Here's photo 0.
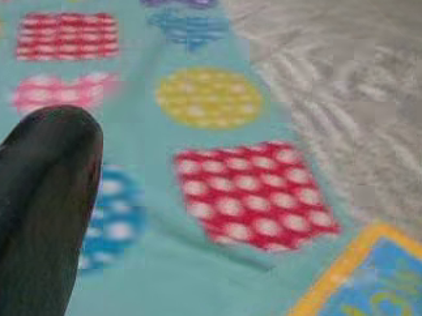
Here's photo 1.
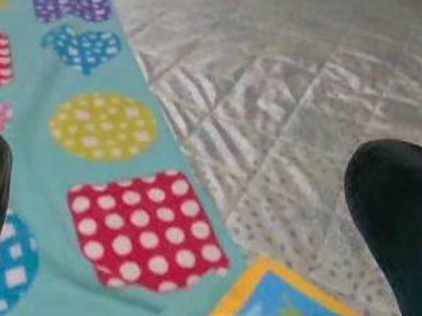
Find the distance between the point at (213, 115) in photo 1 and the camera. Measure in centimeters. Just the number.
75.6
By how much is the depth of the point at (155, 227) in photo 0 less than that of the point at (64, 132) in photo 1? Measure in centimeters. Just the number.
17.2
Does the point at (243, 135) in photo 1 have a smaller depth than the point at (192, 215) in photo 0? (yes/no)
no
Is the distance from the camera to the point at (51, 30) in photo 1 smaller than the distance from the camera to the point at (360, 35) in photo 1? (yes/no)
yes
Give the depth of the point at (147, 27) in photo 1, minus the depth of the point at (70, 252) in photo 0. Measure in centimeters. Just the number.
82.6
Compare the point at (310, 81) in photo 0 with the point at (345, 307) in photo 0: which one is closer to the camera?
point at (345, 307) in photo 0
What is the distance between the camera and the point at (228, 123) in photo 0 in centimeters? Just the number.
63.3
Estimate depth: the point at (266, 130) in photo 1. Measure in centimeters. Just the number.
75.0
